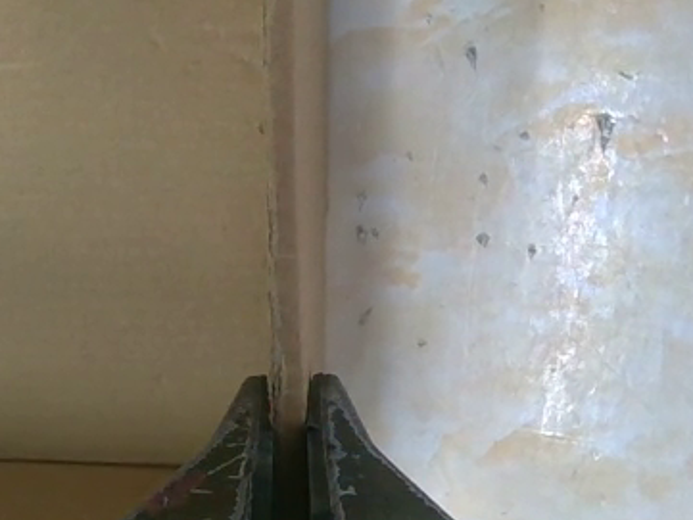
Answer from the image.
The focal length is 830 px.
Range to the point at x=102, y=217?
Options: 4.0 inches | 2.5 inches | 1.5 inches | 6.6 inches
6.6 inches
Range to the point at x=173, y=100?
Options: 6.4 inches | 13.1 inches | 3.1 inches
6.4 inches
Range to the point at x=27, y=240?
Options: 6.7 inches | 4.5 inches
6.7 inches
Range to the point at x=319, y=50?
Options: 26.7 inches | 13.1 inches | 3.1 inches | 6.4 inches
6.4 inches
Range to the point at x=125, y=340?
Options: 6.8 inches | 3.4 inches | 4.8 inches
6.8 inches
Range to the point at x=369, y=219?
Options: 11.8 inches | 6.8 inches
6.8 inches
